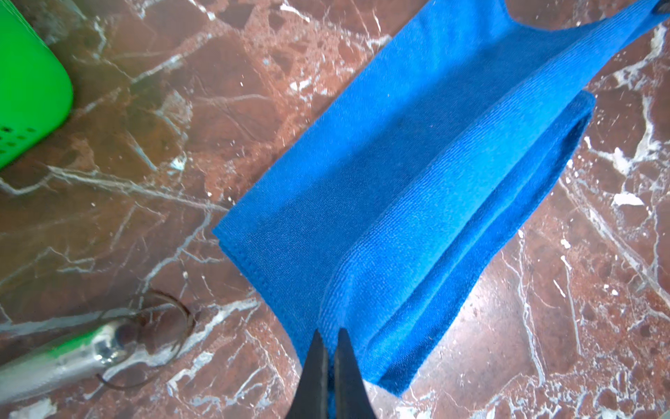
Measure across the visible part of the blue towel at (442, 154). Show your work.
Real size ~ 17.8 cm
Edges: (348, 86), (528, 216)
Size in the image = sqrt((528 - 348)**2 + (216 - 86)**2) = 222 px
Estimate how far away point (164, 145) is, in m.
0.183
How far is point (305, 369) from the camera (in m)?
0.072
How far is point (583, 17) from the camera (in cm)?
22.7
